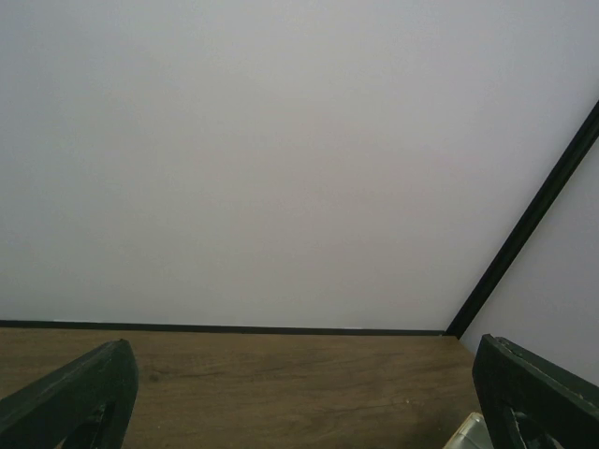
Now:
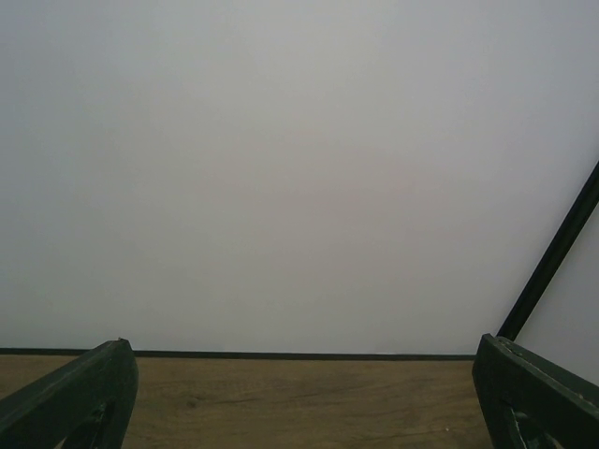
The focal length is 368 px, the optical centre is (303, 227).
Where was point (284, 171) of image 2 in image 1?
[257, 141]
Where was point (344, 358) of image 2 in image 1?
[312, 332]
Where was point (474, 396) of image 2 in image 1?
[434, 370]
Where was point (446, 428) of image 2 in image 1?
[407, 401]
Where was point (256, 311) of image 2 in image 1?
[224, 285]
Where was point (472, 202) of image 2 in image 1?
[445, 182]
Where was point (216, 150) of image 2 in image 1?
[184, 114]
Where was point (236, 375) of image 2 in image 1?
[201, 349]
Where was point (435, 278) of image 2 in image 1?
[405, 256]
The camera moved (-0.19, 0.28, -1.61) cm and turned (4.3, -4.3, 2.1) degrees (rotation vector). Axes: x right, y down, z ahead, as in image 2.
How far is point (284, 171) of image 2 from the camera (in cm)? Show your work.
In image 1: (257, 141)
Lens distortion: small
Corrected for the turn = (257, 141) rotated by (-4.3, 4.3, -2.1) degrees = (283, 171)
Disparity in x = 283 - 284 = -1 px, too small to triangulate
Depth by eye ≈ 55.8 cm
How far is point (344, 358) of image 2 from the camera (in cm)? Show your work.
In image 1: (312, 332)
Lens distortion: small
Corrected for the turn = (312, 332) rotated by (-4.3, 4.3, -2.1) degrees = (345, 362)
Disparity in y = 362 - 358 = 4 px, too small to triangulate
Depth by eye ≈ 74.5 cm
